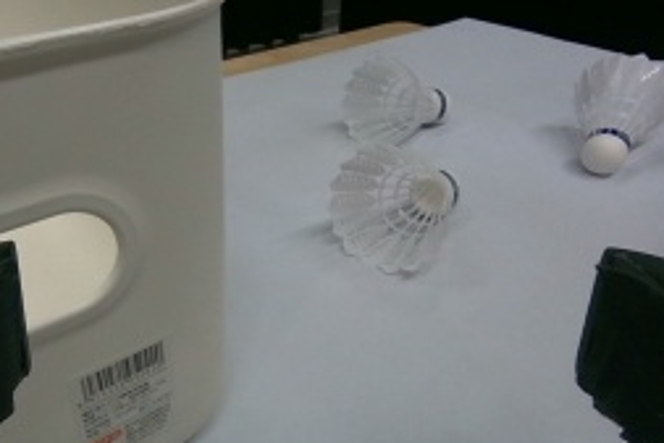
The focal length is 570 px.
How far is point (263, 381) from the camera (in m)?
0.227
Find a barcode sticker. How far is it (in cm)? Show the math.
Location: (124, 394)
Opposite edges: (82, 422), (168, 384)
Size in the image = sqrt((168 - 82)**2 + (422 - 384)**2) = 94 px
Physical size ~ 2.6 cm
Depth = focal length * physical size / size in the image = 570 * 2.6 / 94 = 15.8 cm
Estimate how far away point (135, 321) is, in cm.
14.7
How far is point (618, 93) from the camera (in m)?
0.367
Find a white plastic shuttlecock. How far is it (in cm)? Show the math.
Location: (625, 93)
Opposite edges: (586, 136), (656, 62)
Size in the image = sqrt((656 - 586)**2 + (136 - 62)**2) = 102 px
Physical size ~ 6.8 cm
Depth = focal length * physical size / size in the image = 570 * 6.8 / 102 = 38.0 cm
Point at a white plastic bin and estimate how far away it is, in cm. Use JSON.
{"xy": [30, 129], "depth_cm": 10.8}
